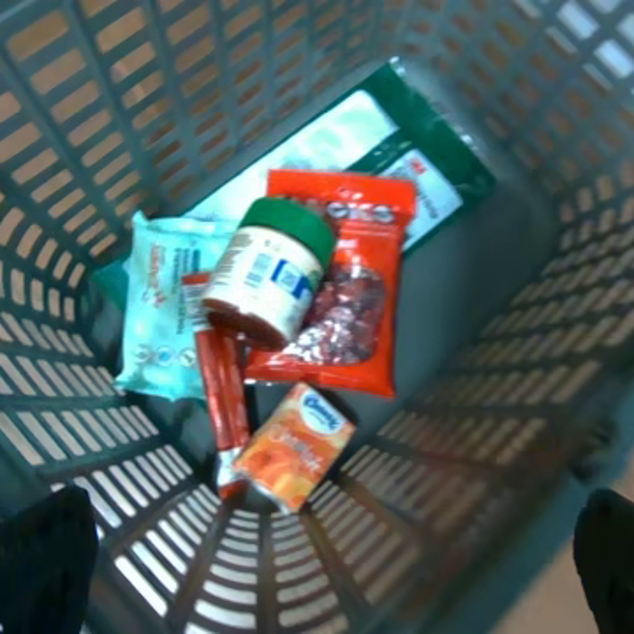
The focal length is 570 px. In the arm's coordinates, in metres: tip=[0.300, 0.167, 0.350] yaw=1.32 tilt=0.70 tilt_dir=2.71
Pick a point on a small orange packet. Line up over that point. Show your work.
Small orange packet: pixel (298, 442)
Where the gripper would land: (264, 468)
Error right in the image ≈ 0.022 m
Error up in the image ≈ 0.017 m
Image right, in the arm's axes = (cos(yaw), sin(yaw)) = (cos(1.32), sin(1.32)) = (0.248, 0.969)
Image up, in the arm's axes = (-sin(yaw), cos(yaw)) = (-0.969, 0.248)
Move = error right × image right + error up × image up = 0.022 × (0.248, 0.969) + 0.017 × (-0.969, 0.248) = (-0.011, 0.026) m
New position = tip + move = (0.300, 0.167) + (-0.011, 0.026) = (0.289, 0.193) m
Distance to move = √((-0.011)² + 0.026²) = 0.028 m
Already lined up (within 0.02 m)? 0.028 ≥ 0.02, so no
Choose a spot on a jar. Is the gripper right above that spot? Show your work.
Jar: pixel (275, 261)
Where the gripper would land: (264, 468)
Error right in the image ≈ 0.001 m
Error up in the image ≈ 0.126 m
Image right, in the arm's axes = (cos(yaw), sin(yaw)) = (cos(1.32), sin(1.32)) = (0.248, 0.969)
Image up, in the arm's axes = (-sin(yaw), cos(yaw)) = (-0.969, 0.248)
Move = error right × image right + error up × image up = 0.001 × (0.248, 0.969) + 0.126 × (-0.969, 0.248) = (-0.122, 0.032) m
New position = tip + move = (0.300, 0.167) + (-0.122, 0.032) = (0.178, 0.199) m
Distance to move = √((-0.122)² + 0.032²) = 0.126 m
Lined up (within 0.02 m)? 0.126 ≥ 0.02, so no
